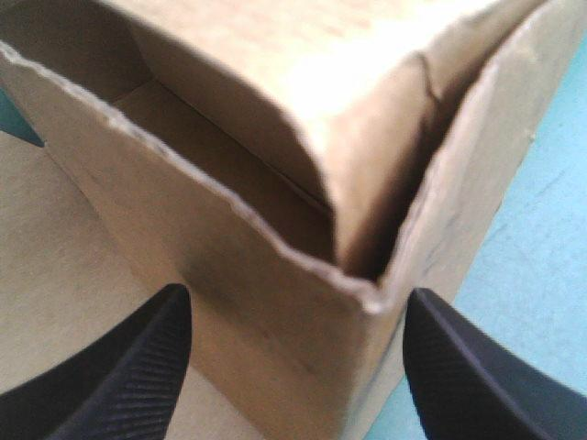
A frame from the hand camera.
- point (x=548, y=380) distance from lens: 78 millimetres
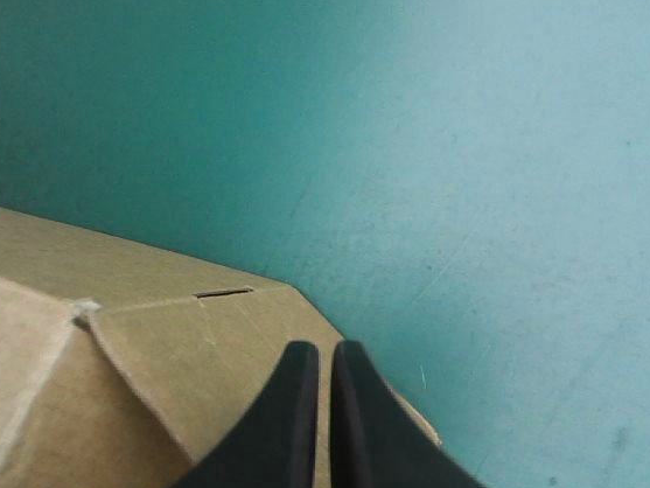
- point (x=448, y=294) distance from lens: 300 millimetres
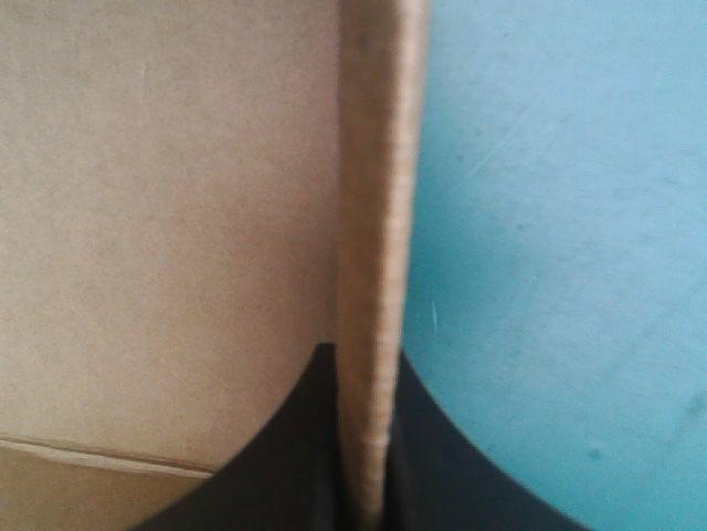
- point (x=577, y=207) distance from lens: 177 millimetres
